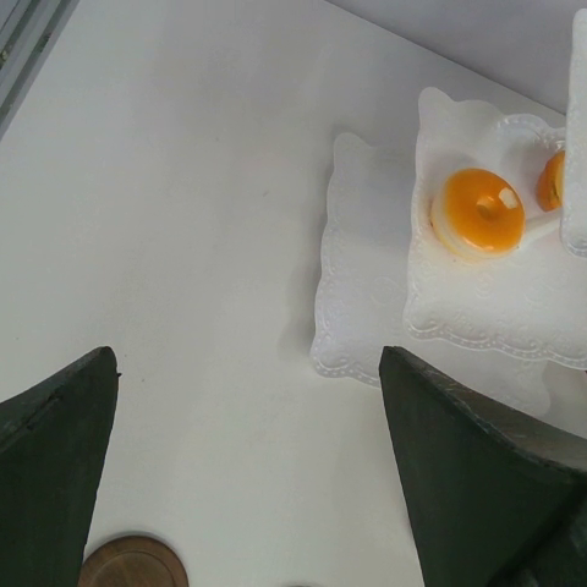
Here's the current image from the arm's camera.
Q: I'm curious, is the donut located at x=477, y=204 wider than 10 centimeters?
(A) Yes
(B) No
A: (B) No
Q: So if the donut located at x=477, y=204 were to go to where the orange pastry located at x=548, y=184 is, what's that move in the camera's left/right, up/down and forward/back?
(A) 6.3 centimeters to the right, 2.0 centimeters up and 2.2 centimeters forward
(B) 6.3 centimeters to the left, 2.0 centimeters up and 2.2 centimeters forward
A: (A) 6.3 centimeters to the right, 2.0 centimeters up and 2.2 centimeters forward
